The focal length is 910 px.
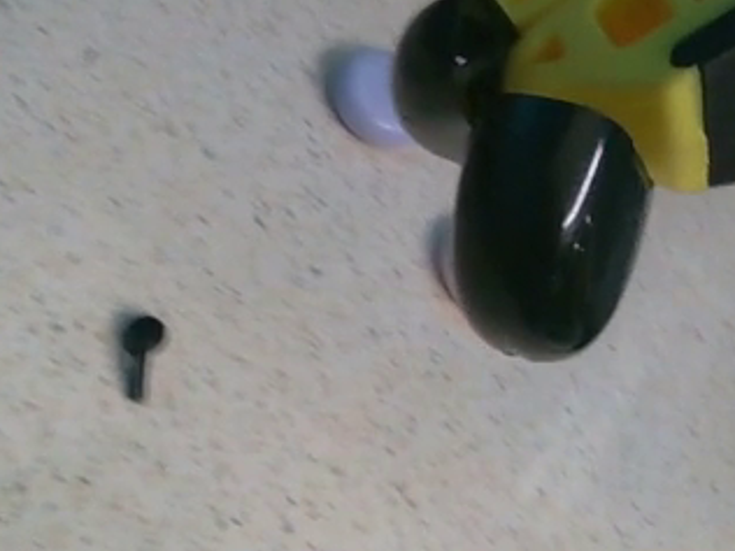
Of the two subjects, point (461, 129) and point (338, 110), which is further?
point (338, 110)

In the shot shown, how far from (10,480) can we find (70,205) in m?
0.11

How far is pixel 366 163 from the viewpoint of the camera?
43.3 centimetres

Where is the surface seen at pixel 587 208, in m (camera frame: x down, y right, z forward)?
(-0.009, 0.028, 0.115)

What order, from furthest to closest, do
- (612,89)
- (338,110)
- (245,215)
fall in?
(338,110) > (245,215) > (612,89)

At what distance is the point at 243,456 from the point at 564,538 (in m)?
0.16

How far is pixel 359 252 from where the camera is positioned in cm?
41.1

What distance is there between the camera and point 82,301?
1.121 feet

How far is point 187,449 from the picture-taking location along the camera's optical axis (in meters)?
0.34

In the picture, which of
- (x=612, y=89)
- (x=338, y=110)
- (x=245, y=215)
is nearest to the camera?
(x=612, y=89)

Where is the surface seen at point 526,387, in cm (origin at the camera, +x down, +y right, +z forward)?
(5.3, 7.6, 42.8)

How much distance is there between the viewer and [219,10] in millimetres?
426

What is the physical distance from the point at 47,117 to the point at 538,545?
27.4 centimetres

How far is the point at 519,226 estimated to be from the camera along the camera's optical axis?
116mm

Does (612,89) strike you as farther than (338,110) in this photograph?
No

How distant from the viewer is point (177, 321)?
0.36 m

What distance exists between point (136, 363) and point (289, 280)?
0.08 meters

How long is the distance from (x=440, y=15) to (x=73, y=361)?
24.4 cm

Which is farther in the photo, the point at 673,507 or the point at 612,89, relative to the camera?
the point at 673,507

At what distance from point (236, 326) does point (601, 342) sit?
0.20 meters

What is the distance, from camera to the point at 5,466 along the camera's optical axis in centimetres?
30.7

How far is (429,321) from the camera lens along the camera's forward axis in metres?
0.41

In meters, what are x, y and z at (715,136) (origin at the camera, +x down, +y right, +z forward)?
(-0.021, 0.053, 0.136)
